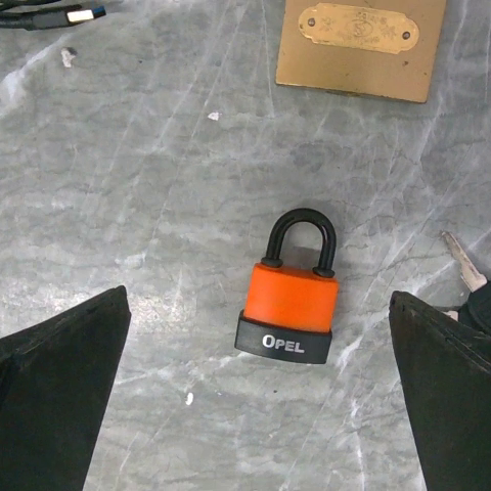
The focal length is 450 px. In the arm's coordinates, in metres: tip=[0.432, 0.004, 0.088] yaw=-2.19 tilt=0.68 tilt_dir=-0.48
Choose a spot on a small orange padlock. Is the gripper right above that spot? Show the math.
Small orange padlock: at (285, 317)
Spot straight below the gripper: (278, 253)
Error right in the image ≈ 0.005 m
Error up in the image ≈ -0.028 m
Image right, in the arm's axes = (cos(yaw), sin(yaw)) = (cos(-2.19), sin(-2.19)) = (-0.580, -0.814)
Image up, in the arm's axes = (-sin(yaw), cos(yaw)) = (0.814, -0.580)
Move = error right × image right + error up × image up = 0.005 × (-0.580, -0.814) + (-0.028) × (0.814, -0.580) = (-0.026, 0.012) m
Goal = tip + move = (0.432, 0.004) + (-0.026, 0.012) = (0.406, 0.016) m
Distance to move = √((-0.026)² + 0.012²) = 0.029 m
Lined up (within 0.02 m)? 0.029 ≥ 0.02, so no
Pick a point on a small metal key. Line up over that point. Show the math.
Small metal key: at (490, 312)
Spot straight below the gripper: (278, 253)
Error right in the image ≈ 0.103 m
Error up in the image ≈ -0.027 m
Image right, in the arm's axes = (cos(yaw), sin(yaw)) = (cos(-2.19), sin(-2.19)) = (-0.580, -0.814)
Image up, in the arm's axes = (-sin(yaw), cos(yaw)) = (0.814, -0.580)
Move = error right × image right + error up × image up = 0.103 × (-0.580, -0.814) + (-0.027) × (0.814, -0.580) = (-0.082, -0.068) m
Goal = tip + move = (0.432, 0.004) + (-0.082, -0.068) = (0.350, -0.064) m
Distance to move = √((-0.082)² + (-0.068)²) = 0.107 m
Lined up before the move (within 0.02 m)? 0.107 ≥ 0.02, so no
